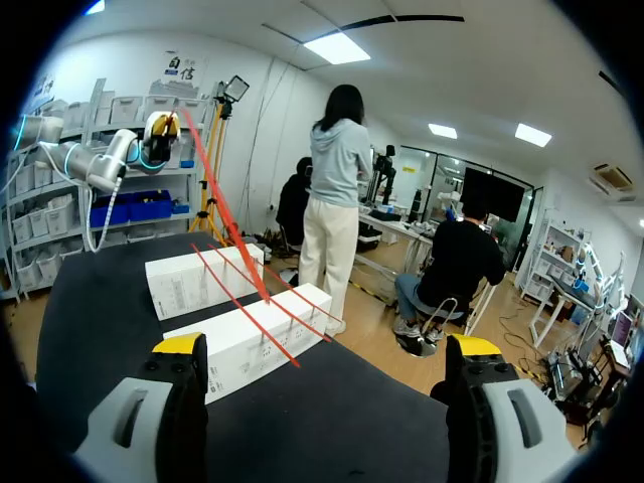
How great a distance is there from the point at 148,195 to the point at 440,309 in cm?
263.4

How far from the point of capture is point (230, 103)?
5.021 feet

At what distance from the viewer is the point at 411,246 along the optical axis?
172.2 cm

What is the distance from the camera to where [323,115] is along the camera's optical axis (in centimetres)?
306.3

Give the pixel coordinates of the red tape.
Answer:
[227, 216]

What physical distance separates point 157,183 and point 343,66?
9.052 feet

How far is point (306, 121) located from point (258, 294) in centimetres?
313.5

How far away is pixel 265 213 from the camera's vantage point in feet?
9.646

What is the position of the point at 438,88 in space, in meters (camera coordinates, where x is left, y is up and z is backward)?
(-1.498, 2.137, -1.977)

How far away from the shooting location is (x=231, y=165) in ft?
7.383

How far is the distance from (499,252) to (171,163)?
2478 mm

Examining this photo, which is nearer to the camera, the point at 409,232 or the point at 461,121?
the point at 409,232

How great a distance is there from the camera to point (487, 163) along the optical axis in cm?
425.5

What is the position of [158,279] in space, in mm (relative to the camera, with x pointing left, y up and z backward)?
(317, -62, -302)

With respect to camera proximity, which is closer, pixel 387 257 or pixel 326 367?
pixel 326 367

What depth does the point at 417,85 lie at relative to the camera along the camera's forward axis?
2.131 metres

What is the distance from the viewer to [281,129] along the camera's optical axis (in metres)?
2.597

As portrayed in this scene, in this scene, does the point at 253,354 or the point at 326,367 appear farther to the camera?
the point at 326,367
